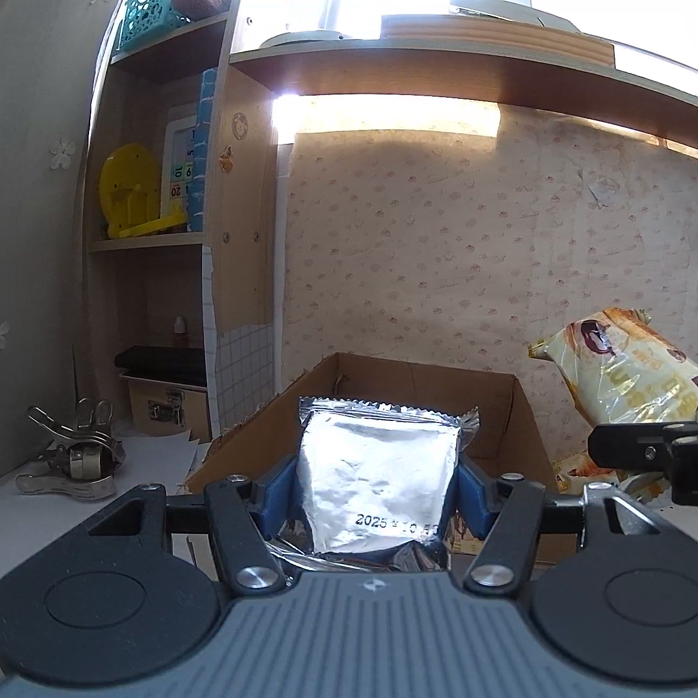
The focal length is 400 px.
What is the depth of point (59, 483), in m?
0.304
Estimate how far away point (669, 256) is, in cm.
36.2
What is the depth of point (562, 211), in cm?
38.3
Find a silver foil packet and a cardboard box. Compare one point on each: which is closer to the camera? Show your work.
Silver foil packet: at (374, 469), depth: about 12.7 cm
Cardboard box: at (368, 374), depth: about 47.9 cm
Comparison: 12.7 < 47.9
Closer to the camera: silver foil packet
